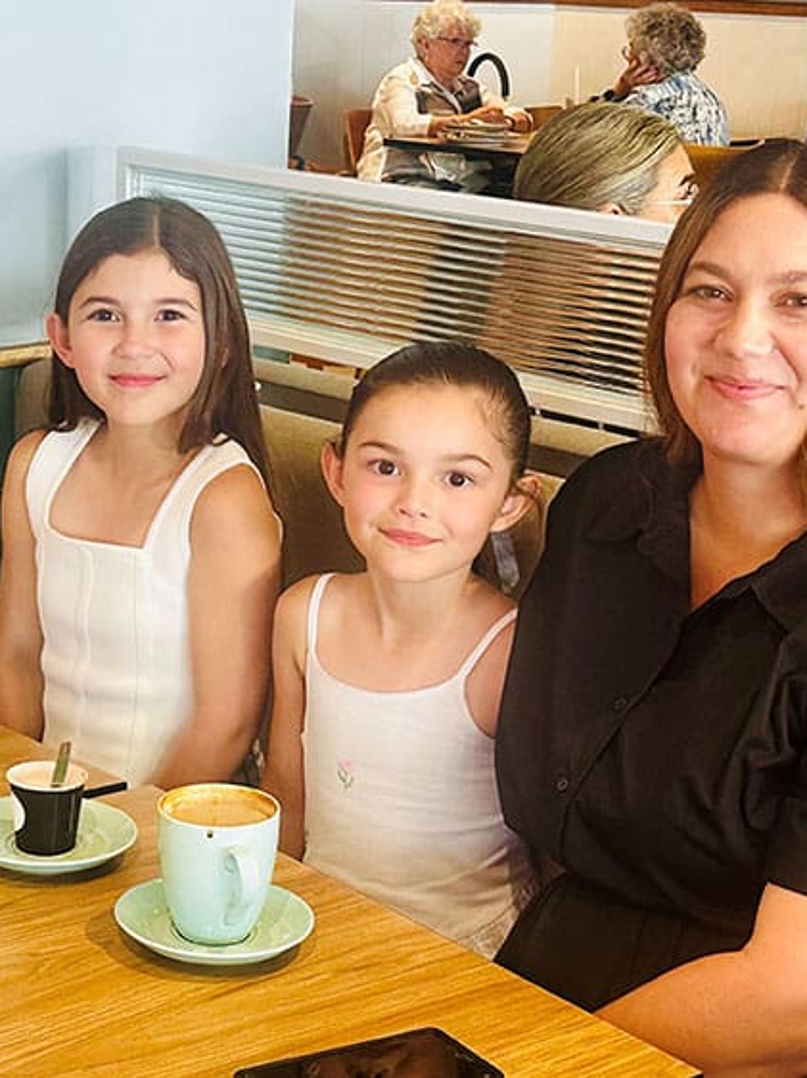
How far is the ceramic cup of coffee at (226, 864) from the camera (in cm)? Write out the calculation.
Opposite edges: (219, 783), (219, 946)
Actual size ≈ 11.9 cm
Size in the image = 946 - 783 = 163 px
Focal length ≈ 2000 px
Depth = focal length * actual size / size in the image = 2000 * 11.9 / 163 = 146.0 cm
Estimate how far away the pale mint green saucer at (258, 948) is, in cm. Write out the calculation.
Opposite edges: (112, 916), (315, 927)
Actual size ≈ 15.3 cm
Size in the image = sqrt((315 - 112)^2 + (927 - 916)^2) = 203 px
Depth = focal length * actual size / size in the image = 2000 * 15.3 / 203 = 150.7 cm
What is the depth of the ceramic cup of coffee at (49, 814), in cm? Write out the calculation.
Opposite edges: (45, 760), (45, 857)
Actual size ≈ 8.0 cm
Size in the image = 857 - 760 = 97 px
Depth = focal length * actual size / size in the image = 2000 * 8.0 / 97 = 164.9 cm
